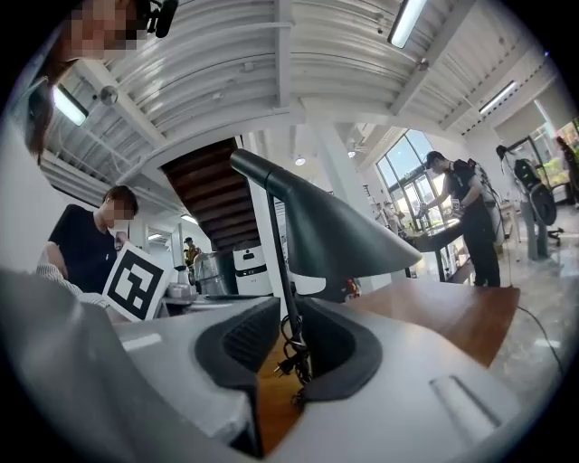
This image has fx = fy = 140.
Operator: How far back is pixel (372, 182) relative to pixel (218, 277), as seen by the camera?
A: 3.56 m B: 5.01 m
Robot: B
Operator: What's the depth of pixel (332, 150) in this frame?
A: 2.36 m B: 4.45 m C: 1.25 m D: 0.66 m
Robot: C
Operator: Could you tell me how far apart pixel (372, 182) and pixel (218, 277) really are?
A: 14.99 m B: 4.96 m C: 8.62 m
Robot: C
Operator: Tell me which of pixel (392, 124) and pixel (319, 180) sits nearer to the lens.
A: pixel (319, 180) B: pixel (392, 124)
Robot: B
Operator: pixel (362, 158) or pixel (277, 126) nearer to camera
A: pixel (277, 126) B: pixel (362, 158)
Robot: A
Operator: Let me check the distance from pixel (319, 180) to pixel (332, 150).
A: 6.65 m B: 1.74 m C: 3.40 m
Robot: A
